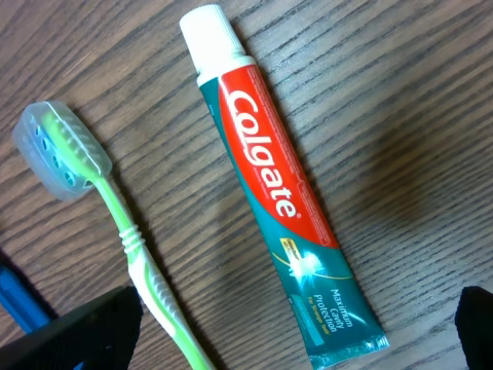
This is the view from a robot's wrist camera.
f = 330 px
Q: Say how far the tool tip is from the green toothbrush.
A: Approx. 0.11 metres.
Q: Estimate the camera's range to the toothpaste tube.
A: Approx. 0.13 metres.
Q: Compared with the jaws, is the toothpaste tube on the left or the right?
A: Right.
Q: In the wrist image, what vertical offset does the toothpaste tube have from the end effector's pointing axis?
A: 0.04 metres down.
